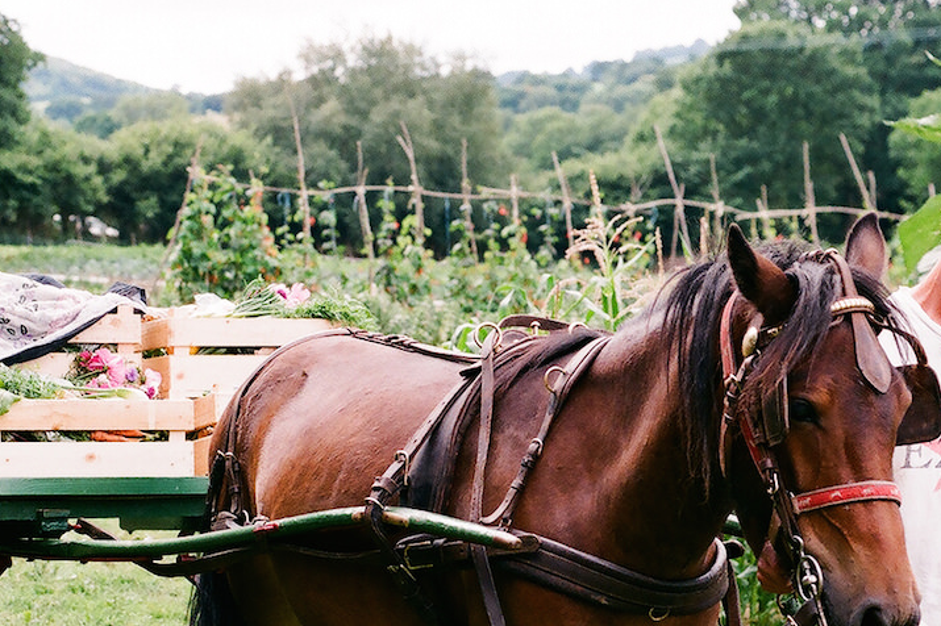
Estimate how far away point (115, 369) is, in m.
4.102
